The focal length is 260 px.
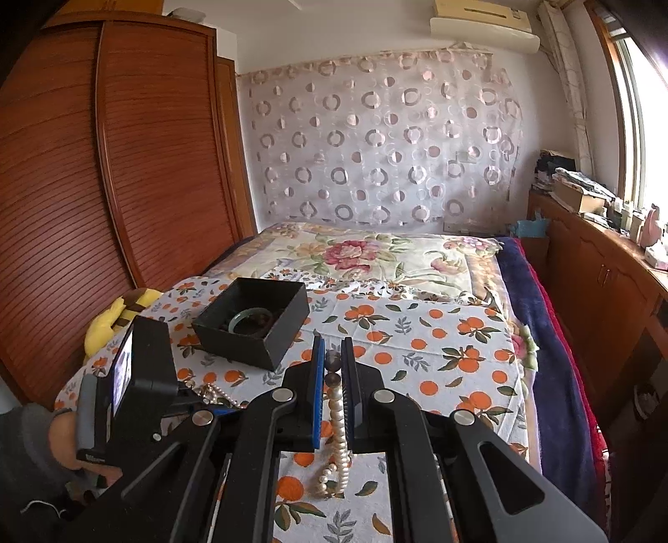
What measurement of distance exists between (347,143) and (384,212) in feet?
2.145

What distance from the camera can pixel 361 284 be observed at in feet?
3.110

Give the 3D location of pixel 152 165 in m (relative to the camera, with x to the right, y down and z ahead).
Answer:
(-0.772, -0.500, 0.817)

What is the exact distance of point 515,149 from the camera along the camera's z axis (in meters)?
1.415

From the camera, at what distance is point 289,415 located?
0.248ft

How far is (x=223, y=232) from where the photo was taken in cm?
134.8

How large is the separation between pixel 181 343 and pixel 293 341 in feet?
0.642

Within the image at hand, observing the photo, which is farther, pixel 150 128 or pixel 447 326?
pixel 150 128

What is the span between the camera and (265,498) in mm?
42

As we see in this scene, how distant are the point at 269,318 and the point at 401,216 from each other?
1902 mm

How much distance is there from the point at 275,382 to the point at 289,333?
0.072m

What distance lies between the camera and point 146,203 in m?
0.832

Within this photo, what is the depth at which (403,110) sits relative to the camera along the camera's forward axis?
5.246ft

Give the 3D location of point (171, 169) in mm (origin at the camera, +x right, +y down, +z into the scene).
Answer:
(-737, -513, 927)

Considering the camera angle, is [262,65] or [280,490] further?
[262,65]

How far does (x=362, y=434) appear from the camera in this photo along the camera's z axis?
0.068 metres
